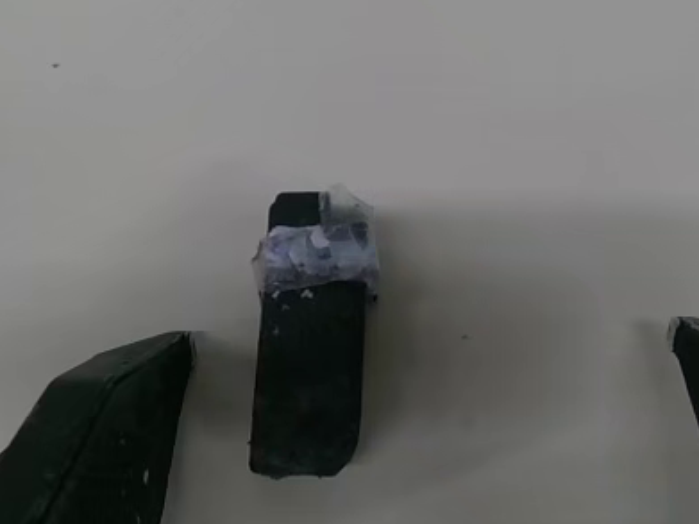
Depth check: which is nearer the camera, the point at 84,428 or the small block @ 311,356?
Pretty sure it's the point at 84,428.
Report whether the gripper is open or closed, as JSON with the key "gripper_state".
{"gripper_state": "open"}
Give me the range from the camera to the point at 395,367.
The point at 395,367 sits about 4.1 inches away.
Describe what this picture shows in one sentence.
A black, roughly rectangular object with crumpled clear tape around one end lies on a plain pale surface, with dark gripper fingers visible at the left and right edges.
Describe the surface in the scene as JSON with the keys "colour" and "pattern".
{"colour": "pale grey or off-white", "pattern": "plain, with a few tiny dark specks"}
